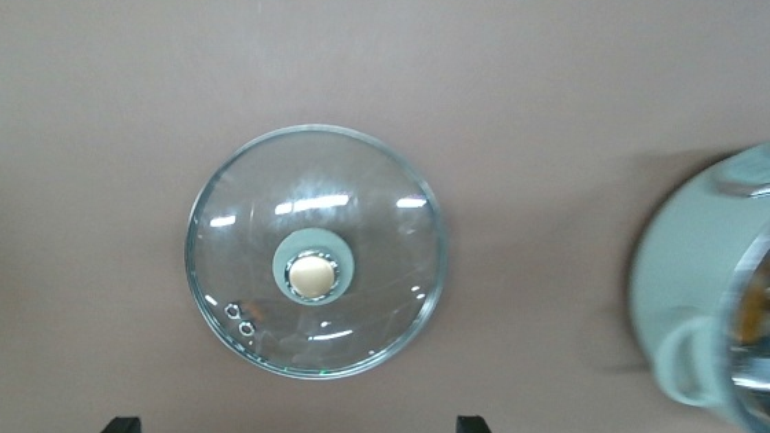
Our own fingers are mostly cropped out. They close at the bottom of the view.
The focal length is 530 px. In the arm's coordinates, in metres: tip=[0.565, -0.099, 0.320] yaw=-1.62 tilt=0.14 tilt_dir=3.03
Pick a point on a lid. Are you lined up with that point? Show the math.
Lid: pixel (316, 235)
Spot straight below the gripper: (325, 215)
Gap right in the image ≈ -0.007 m
Gap up in the image ≈ -0.016 m
Image right, in the arm's axes = (cos(yaw), sin(yaw)) = (cos(-1.62), sin(-1.62)) = (-0.049, -0.999)
Image up, in the arm's axes = (-sin(yaw), cos(yaw)) = (0.999, -0.049)
Move = gap right × image right + gap up × image up = -0.007 × (-0.049, -0.999) + (-0.016) × (0.999, -0.049) = (-0.016, 0.008) m
New position = tip + move = (0.565, -0.099) + (-0.016, 0.008) = (0.549, -0.091) m
Distance to move = √((-0.016)² + 0.008²) = 0.018 m
Lined up (within 0.02 m)? 0.018 < 0.02, so yes
